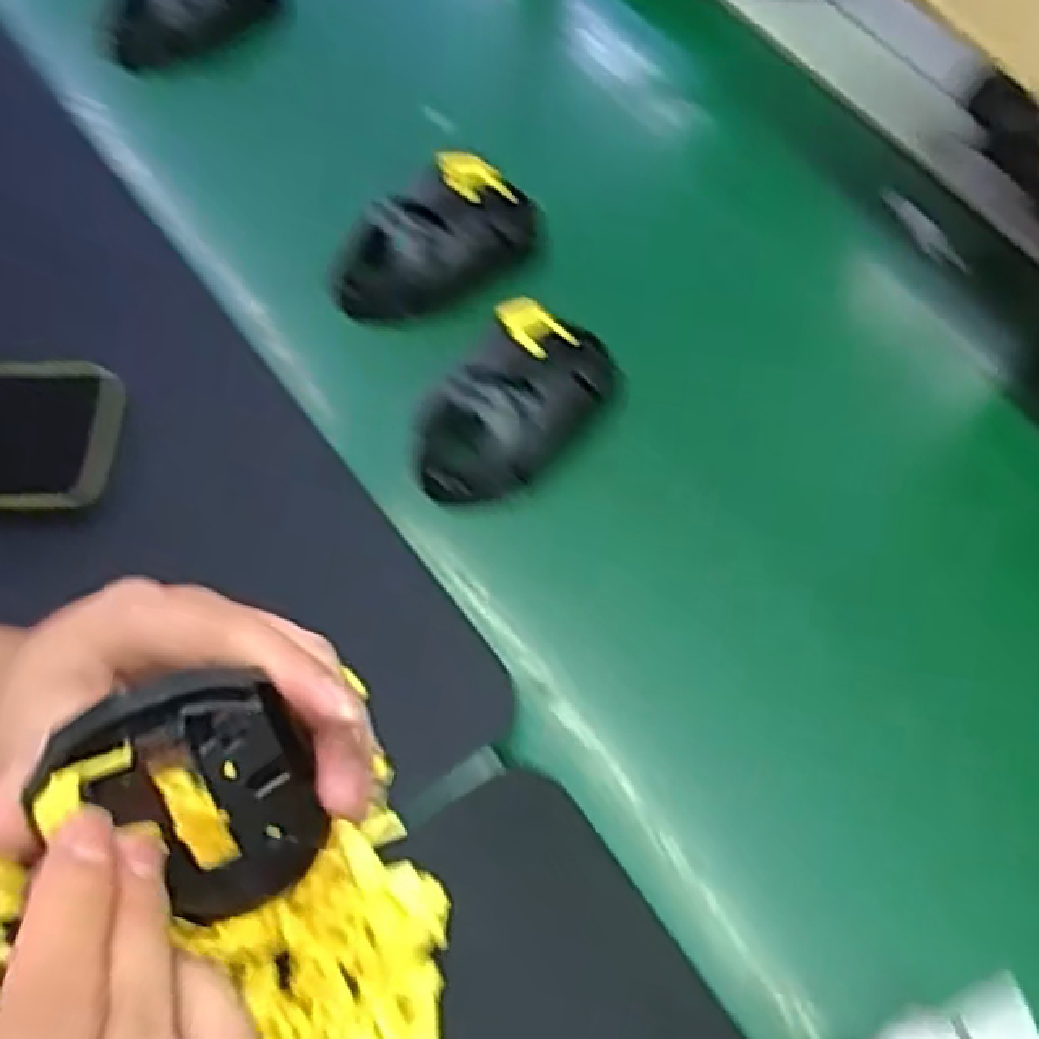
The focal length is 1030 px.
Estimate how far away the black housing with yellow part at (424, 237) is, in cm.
54.5
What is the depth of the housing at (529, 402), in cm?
49.9
